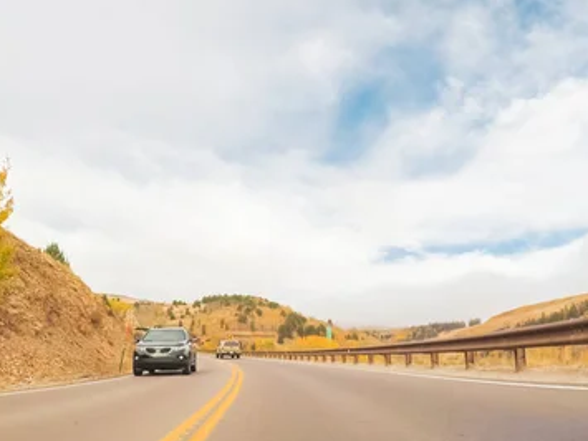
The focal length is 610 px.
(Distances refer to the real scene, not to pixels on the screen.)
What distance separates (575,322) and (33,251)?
34297 mm

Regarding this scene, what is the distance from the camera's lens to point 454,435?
6320mm

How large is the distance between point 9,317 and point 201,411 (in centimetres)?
2279

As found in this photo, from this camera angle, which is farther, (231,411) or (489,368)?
(489,368)

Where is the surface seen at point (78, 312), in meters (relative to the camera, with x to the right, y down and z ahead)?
(-13.57, 5.79, 37.74)

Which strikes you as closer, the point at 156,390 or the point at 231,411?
the point at 231,411

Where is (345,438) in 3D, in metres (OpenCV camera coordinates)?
(0.54, 2.31, 6.48)

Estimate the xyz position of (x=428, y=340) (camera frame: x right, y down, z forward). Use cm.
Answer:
(479, 431, 2211)

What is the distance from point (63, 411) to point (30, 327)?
891 inches

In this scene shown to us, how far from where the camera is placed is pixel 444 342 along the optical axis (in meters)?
20.4

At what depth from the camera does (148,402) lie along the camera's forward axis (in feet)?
36.5

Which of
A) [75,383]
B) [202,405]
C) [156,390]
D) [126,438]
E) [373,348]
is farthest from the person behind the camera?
[373,348]

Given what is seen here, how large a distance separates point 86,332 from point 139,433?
3241 centimetres

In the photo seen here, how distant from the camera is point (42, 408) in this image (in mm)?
9737

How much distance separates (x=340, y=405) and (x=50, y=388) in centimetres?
806

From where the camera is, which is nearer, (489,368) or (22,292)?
(489,368)

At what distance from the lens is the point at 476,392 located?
10730 millimetres

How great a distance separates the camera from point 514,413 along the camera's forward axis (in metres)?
7.54

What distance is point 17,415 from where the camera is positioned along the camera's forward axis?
8.71 meters

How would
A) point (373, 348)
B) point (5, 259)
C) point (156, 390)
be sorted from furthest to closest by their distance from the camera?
point (373, 348)
point (5, 259)
point (156, 390)

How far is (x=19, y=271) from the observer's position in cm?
3355

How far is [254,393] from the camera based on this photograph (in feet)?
43.1

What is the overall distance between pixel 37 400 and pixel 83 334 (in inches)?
1058
